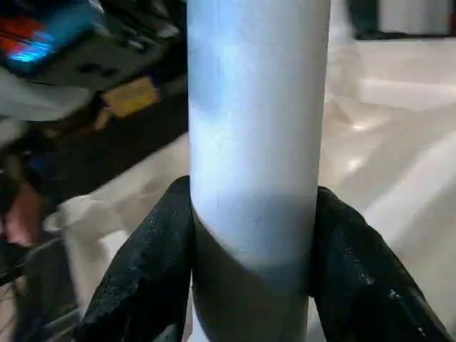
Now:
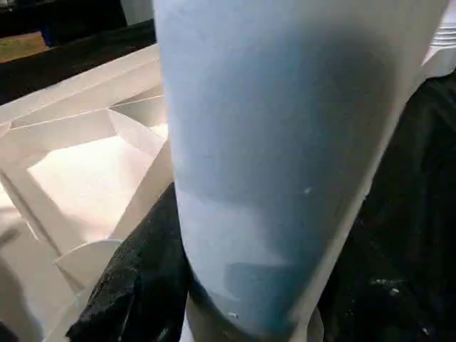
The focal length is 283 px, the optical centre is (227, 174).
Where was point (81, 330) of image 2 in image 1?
on the gripper
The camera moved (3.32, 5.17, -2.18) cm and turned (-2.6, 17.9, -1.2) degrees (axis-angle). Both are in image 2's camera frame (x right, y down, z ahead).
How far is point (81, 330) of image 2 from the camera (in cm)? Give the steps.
Same point in image 1: it moves with the camera, so can't triangulate
Depth ≈ 5.2 cm
